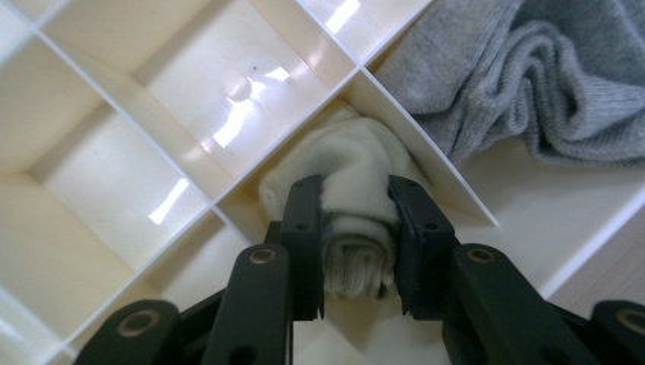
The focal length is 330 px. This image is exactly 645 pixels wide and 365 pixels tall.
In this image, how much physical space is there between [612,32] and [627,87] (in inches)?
0.50

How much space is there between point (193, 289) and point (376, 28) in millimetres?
135

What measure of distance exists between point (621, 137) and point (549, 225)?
2.6 centimetres

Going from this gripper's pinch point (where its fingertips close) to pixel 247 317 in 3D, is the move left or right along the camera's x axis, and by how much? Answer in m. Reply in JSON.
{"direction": "left", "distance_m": 0.022}

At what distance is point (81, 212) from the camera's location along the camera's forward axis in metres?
0.133

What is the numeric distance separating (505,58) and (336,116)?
47mm

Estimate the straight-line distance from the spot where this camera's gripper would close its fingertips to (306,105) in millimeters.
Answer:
49

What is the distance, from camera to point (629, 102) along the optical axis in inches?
2.84

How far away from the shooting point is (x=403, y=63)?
4.06 inches

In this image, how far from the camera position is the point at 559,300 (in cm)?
15.9

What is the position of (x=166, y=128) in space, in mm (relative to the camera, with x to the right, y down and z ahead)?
(-54, -19, 114)

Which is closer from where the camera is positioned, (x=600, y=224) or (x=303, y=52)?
(x=600, y=224)

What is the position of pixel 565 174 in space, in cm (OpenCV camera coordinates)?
(7.0, -0.2, 9.4)

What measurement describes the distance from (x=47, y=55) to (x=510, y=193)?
14.5cm

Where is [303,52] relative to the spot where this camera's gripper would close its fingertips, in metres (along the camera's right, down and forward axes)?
(-0.017, -0.058, 0.015)

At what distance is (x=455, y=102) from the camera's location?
0.090 m

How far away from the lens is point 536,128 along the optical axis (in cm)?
8.9

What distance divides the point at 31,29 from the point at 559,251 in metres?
0.141

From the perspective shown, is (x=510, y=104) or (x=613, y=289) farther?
(x=613, y=289)

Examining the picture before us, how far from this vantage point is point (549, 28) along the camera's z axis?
82 mm

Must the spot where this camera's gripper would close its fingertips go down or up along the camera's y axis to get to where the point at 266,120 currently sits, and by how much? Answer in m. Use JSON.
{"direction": "up", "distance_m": 0.033}

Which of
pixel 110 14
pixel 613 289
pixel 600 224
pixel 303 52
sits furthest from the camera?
pixel 613 289

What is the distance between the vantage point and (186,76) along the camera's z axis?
0.434 feet

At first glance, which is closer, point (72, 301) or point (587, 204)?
point (587, 204)

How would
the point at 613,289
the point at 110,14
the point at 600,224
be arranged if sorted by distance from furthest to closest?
the point at 613,289 > the point at 110,14 > the point at 600,224

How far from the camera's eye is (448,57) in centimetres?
8.9

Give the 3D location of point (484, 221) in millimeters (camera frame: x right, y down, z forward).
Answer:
(52, 12, 106)
